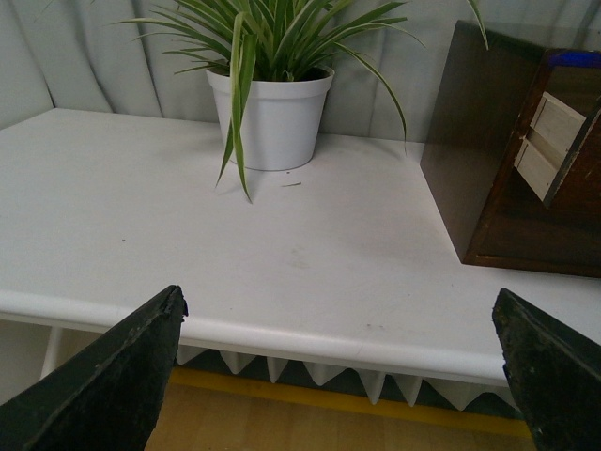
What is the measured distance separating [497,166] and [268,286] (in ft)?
0.76

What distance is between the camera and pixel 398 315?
328 millimetres

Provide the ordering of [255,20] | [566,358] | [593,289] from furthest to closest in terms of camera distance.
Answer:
[255,20], [593,289], [566,358]

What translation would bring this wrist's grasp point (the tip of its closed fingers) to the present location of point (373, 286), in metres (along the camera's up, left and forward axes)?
(-0.034, -0.060, 0.257)

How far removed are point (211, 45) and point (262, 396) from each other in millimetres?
931

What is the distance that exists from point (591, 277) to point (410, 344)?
22.6cm

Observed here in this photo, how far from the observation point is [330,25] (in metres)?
0.53

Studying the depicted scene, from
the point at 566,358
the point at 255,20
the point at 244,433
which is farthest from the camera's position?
the point at 244,433

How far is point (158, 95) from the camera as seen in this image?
0.69m

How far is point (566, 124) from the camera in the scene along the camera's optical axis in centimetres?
25.8

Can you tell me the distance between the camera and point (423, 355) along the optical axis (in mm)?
297

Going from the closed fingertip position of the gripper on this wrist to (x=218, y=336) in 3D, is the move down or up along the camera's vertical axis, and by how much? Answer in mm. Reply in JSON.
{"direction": "down", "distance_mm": 69}

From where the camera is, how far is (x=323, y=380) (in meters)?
1.05

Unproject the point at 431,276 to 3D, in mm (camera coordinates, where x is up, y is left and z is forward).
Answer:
(-46, -131, 373)

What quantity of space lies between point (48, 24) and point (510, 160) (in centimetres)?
74.0

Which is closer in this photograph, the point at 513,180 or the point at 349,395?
the point at 513,180

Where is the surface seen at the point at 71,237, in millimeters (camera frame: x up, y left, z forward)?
(-7, 246, 400)

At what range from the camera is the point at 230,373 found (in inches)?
44.86

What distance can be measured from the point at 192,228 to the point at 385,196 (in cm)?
25.7

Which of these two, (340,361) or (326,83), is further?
(326,83)

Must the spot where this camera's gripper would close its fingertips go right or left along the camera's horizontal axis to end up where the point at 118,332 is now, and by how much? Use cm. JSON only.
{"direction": "left", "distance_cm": 4.8}

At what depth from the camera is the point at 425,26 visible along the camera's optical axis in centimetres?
55.7

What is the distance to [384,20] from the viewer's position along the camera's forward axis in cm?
54.4

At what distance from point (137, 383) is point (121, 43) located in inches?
28.14

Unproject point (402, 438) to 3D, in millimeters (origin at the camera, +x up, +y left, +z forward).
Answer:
(-559, -276, 1003)

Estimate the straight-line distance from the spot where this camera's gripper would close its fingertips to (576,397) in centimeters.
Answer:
5.4

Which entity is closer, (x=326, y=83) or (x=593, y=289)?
(x=593, y=289)
